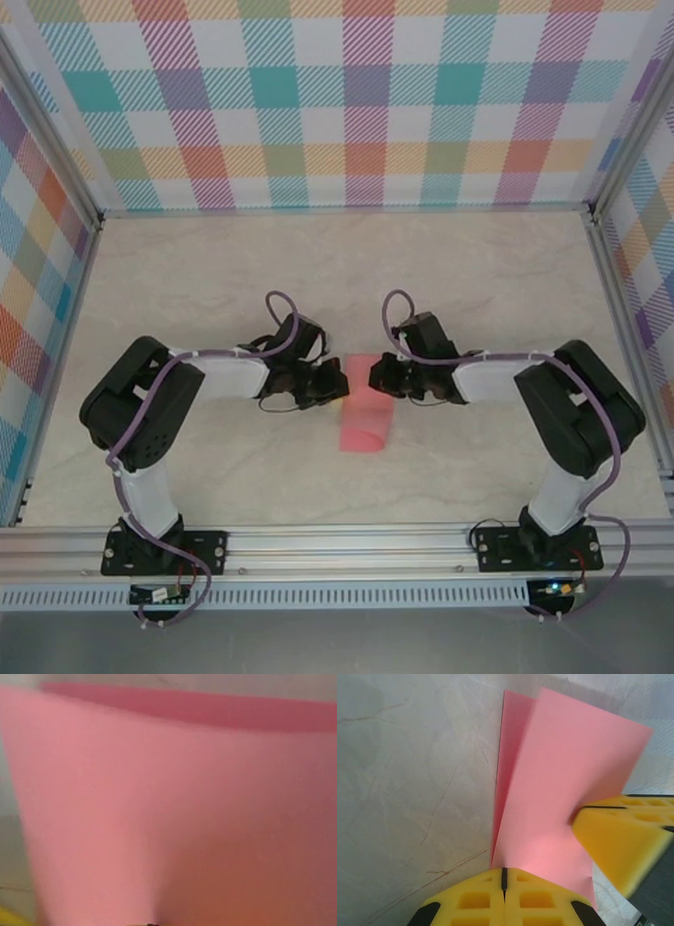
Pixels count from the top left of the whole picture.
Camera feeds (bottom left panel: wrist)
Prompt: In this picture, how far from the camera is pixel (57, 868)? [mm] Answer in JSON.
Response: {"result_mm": 118}

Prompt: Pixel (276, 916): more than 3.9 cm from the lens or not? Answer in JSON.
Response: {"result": true}

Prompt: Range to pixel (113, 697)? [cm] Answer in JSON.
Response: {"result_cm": 10.3}

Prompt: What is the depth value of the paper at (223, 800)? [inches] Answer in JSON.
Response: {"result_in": 3.2}

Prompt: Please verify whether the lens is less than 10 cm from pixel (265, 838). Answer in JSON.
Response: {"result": true}

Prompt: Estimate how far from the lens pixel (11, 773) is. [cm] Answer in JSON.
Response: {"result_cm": 12.9}

